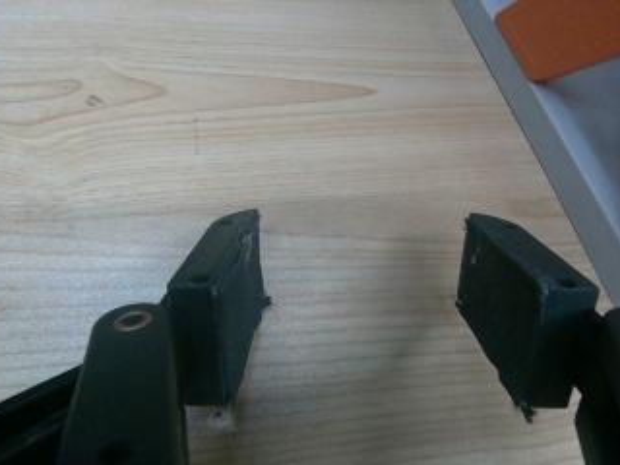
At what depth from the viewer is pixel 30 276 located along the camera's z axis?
0.10 metres

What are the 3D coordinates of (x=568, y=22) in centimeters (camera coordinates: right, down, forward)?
(8.3, -6.7, 13.1)

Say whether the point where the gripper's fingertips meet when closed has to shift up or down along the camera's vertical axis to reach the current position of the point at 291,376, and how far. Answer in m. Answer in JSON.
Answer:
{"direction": "down", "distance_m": 0.027}

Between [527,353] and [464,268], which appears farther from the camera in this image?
[464,268]

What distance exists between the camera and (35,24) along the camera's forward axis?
0.484 feet

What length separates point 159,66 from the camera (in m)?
0.14

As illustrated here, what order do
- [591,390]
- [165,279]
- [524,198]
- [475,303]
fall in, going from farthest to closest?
1. [524,198]
2. [165,279]
3. [475,303]
4. [591,390]

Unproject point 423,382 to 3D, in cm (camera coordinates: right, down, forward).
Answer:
(2.8, 3.7, 10.2)

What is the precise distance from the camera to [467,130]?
0.487 feet

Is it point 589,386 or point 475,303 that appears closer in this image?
point 589,386

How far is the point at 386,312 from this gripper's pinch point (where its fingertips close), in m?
0.02

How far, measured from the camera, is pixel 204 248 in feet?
0.27

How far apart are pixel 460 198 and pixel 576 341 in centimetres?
7.2

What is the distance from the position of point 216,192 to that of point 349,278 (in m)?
0.04

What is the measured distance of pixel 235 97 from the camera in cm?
14.2

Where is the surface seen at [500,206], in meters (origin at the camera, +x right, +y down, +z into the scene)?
(0.061, -0.008, 0.133)

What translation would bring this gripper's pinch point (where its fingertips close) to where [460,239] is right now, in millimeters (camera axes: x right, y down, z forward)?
(32, -6, 11)

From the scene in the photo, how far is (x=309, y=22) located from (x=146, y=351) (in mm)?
150

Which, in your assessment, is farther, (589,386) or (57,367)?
(57,367)

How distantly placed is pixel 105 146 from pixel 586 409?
132mm

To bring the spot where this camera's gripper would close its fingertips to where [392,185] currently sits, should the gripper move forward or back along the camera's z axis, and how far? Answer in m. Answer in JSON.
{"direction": "forward", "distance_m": 0.019}

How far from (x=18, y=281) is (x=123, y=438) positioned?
2.95 inches

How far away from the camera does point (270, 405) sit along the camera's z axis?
96mm

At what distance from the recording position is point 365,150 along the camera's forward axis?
13.8cm

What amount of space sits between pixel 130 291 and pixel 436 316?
0.08 metres

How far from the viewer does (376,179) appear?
0.434 feet

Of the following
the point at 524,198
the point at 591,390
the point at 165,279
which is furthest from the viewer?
the point at 524,198
